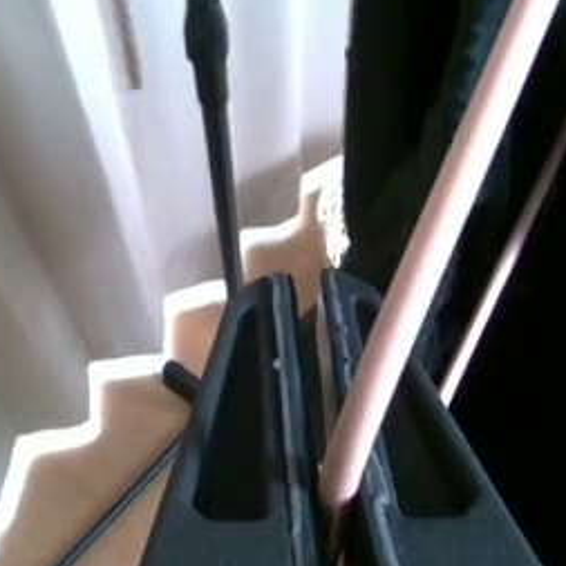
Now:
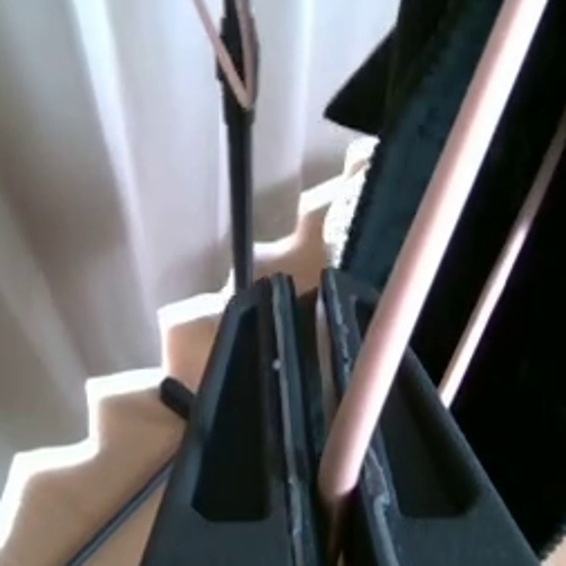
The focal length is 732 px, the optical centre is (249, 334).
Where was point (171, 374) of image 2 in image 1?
[174, 358]
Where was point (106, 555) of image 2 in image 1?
[114, 536]
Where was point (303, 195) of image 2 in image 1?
[303, 176]
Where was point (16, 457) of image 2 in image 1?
[18, 440]
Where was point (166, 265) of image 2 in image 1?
[168, 252]
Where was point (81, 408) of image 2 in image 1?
[83, 392]
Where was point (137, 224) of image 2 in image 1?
[131, 210]
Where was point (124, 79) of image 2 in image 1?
[108, 65]
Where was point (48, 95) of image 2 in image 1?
[31, 84]
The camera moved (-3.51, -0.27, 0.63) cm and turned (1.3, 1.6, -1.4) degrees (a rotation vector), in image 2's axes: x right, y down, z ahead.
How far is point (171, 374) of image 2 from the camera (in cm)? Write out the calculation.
Same point in image 1: (174, 358)
Lens distortion: small
Corrected for the turn = (174, 358) rotated by (-1.3, -1.6, 1.4) degrees = (152, 373)
Disparity in x = 152 − 171 = -19 px
Pixels from centre = 152 − 249 = -97 px
Depth = (focal length × move right − pixels from centre × move ahead) ÷ disparity = (732 × (-3.51) − (-97) × 0.63) ÷ (-19) = (-2569.32 − (-61.11)) ÷ (-19) = -2508.21 ÷ (-19) = 132.0 cm
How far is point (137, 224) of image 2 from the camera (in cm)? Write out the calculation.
Same point in image 1: (131, 210)
Lens distortion: small
Corrected for the turn = (131, 210) rotated by (-1.3, -1.6, 1.4) degrees = (113, 223)
Disparity in x = 113 − 137 = -24 px
Pixels from centre = 113 − 249 = -136 px
Depth = (focal length × move right − pixels from centre × move ahead) ÷ disparity = (732 × (-3.51) − (-136) × 0.63) ÷ (-24) = (-2569.32 − (-85.68)) ÷ (-24) = -2483.64 ÷ (-24) = 103.5 cm
